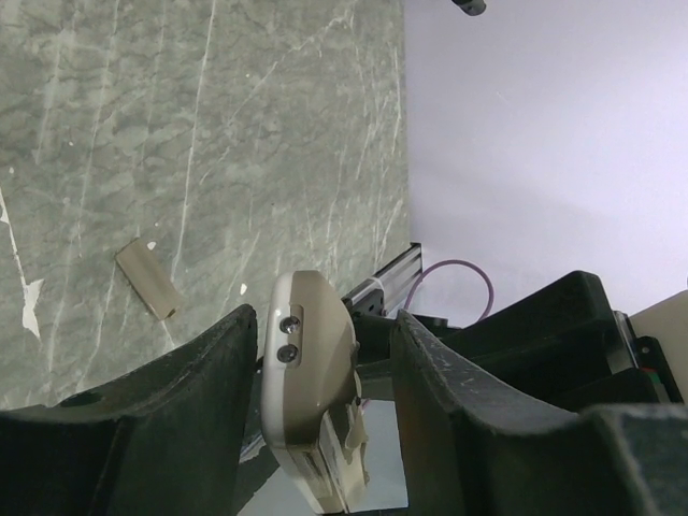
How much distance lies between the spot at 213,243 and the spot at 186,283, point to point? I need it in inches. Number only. 1.6
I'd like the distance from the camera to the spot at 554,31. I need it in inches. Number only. 24.9
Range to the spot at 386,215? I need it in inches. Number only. 27.0
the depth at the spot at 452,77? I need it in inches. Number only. 28.0
